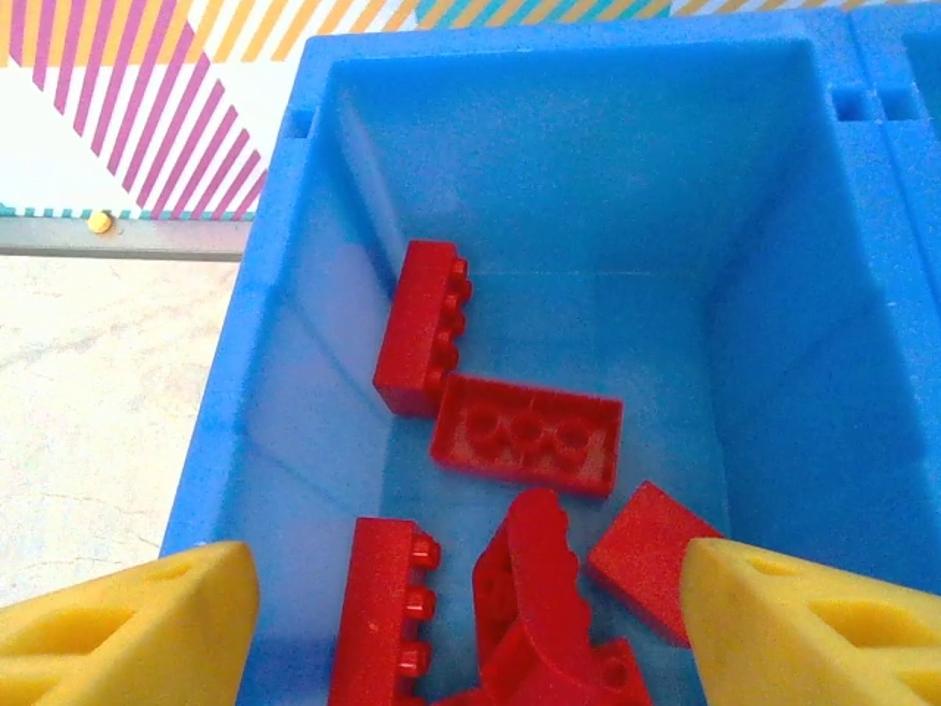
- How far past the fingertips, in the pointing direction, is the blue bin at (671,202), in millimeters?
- Around 133 mm.
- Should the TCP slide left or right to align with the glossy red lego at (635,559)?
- Right.
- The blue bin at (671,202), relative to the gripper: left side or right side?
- Right.
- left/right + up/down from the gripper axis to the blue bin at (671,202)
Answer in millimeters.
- Right by 71 mm / up by 33 mm.
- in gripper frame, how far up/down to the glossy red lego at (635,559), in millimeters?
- Down by 58 mm.
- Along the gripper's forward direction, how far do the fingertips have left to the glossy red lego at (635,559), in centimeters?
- Around 5.9 cm.
